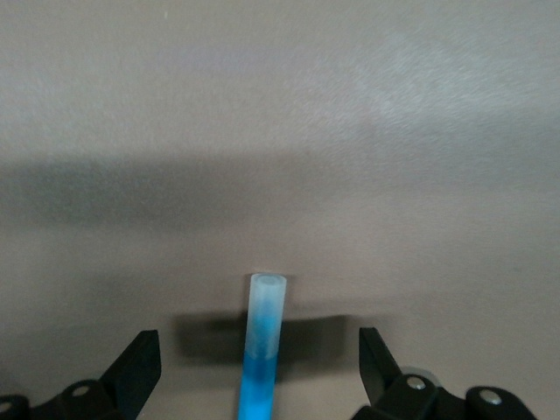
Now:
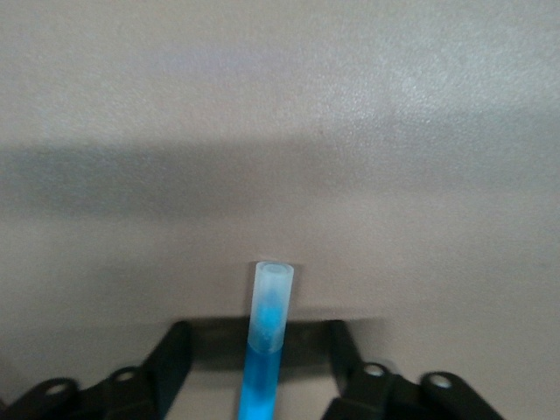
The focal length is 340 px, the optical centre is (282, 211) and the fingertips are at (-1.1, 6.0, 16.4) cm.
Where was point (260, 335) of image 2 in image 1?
[256, 342]
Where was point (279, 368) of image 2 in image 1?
[276, 370]
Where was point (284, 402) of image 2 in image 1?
[282, 402]
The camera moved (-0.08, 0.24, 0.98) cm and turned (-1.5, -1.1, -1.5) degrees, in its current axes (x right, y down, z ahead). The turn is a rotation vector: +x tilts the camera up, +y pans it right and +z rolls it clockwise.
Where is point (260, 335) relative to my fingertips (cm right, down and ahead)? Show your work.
Match in image 1: (256, 342)
Lens distortion: small
Without the rotation = (256, 342) rotated by (1.5, 1.1, 1.5) degrees = (260, 331)
Disparity in y = 331 − 335 = -4 px, too small to triangulate
Depth by eye ≈ 13.5 cm
Right of the camera = (x − centre x) × depth ÷ focal length = (260 − 282) × 13.5 ÷ 340 = -0.9 cm
Down from the camera = (y − centre y) × depth ÷ focal length = (335 − 211) × 13.5 ÷ 340 = 4.9 cm
Offset = (right, down, depth) − fingertips = (-0.9, 4.9, 13.5) − (-1.1, 6.0, 16.4) = (0.2, -1.1, -2.9) cm
Between the fingers? maybe
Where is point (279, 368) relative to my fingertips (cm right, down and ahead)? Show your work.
Match in image 1: (276, 370)
Lens distortion: small
Without the rotation = (276, 370) rotated by (1.5, 1.1, 1.5) degrees = (279, 359)
Disparity in y = 359 − 368 = -9 px, too small to triangulate
Depth by eye ≈ 14.7 cm
Right of the camera = (x − centre x) × depth ÷ focal length = (279 − 282) × 14.7 ÷ 340 = -0.1 cm
Down from the camera = (y − centre y) × depth ÷ focal length = (368 − 211) × 14.7 ÷ 340 = 6.8 cm
Offset = (right, down, depth) − fingertips = (-0.1, 6.8, 14.7) − (-1.1, 6.0, 16.4) = (1.0, 0.8, -1.7) cm
Between the fingers? yes
